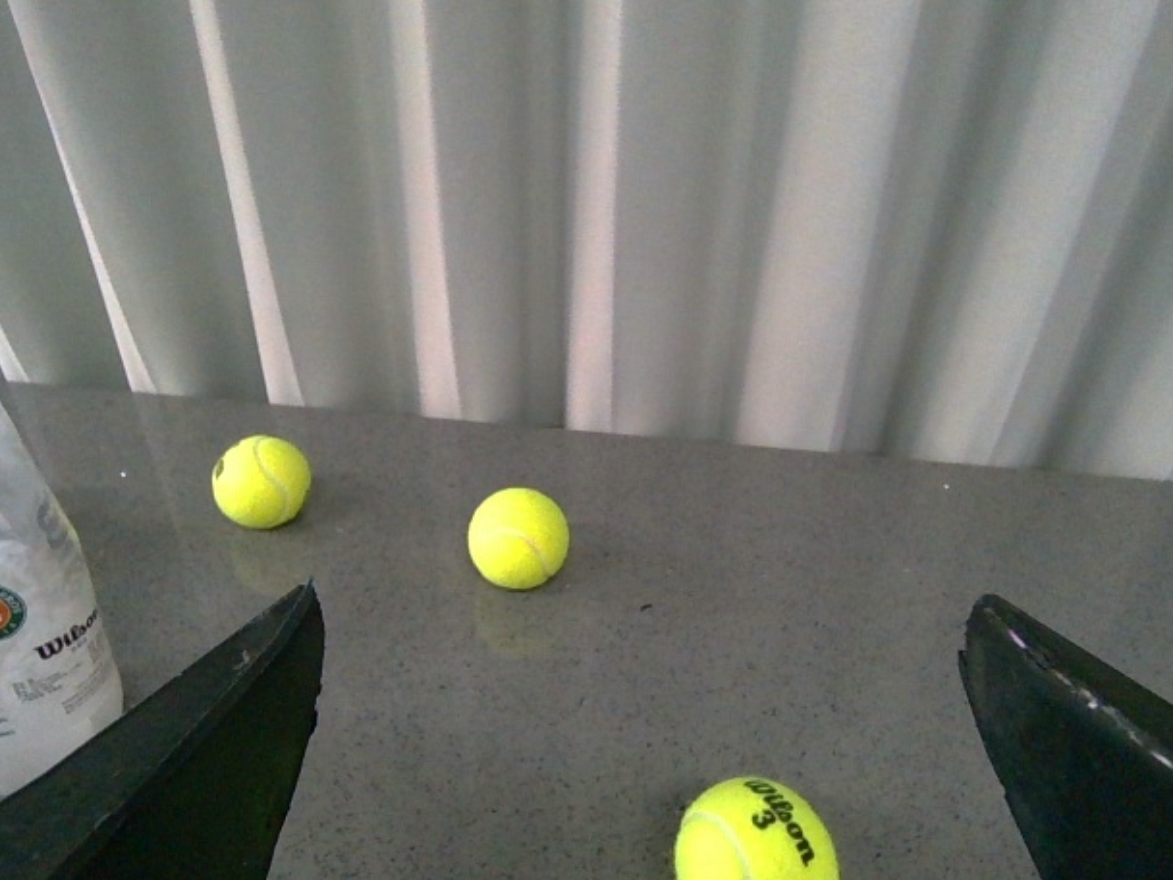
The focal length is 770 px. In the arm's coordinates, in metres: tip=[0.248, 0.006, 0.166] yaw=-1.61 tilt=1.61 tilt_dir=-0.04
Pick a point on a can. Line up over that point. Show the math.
Can: pixel (18, 614)
Going straight down, the gripper lands: below the picture
Gap right in the picture: about -0.241 m
Gap up in the picture: about 0.171 m
Picture right, in the arm's axes = (cos(yaw), sin(yaw)) = (cos(-1.61), sin(-1.61)) = (-0.039, -0.999)
Picture up, in the arm's axes = (-sin(yaw), cos(yaw)) = (0.999, -0.039)
Move = gap right * picture right + gap up * picture up = -0.241 * (-0.039, -0.999) + 0.171 * (0.999, -0.039) = (0.180, 0.234) m
Target = tip + move = (0.248, 0.006) + (0.180, 0.234) = (0.428, 0.240) m
Length of the move = sqrt(0.180^2 + 0.234^2) = 0.295 m
Lined up before moving (within 0.02 m)? 0.295 >= 0.02, so no
